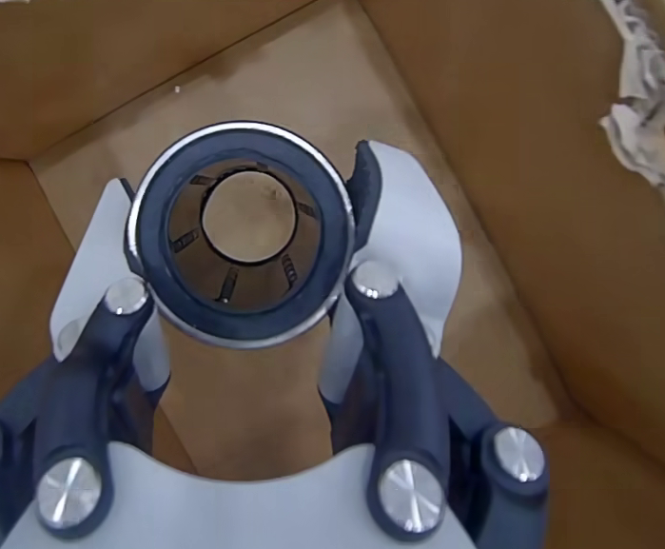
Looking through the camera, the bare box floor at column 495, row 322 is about 0.29 metres away.
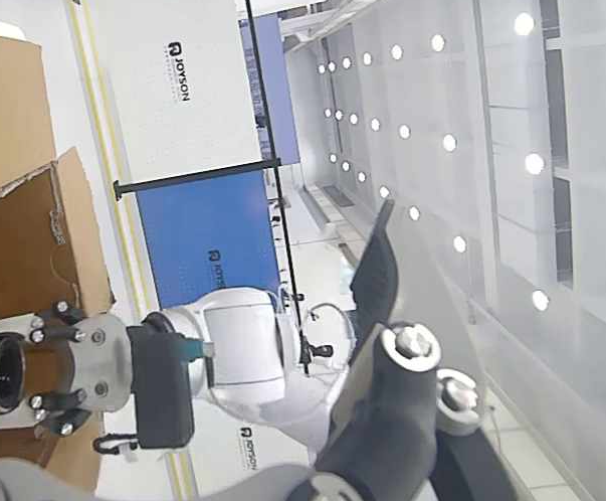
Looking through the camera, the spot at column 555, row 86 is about 5.02 metres away.
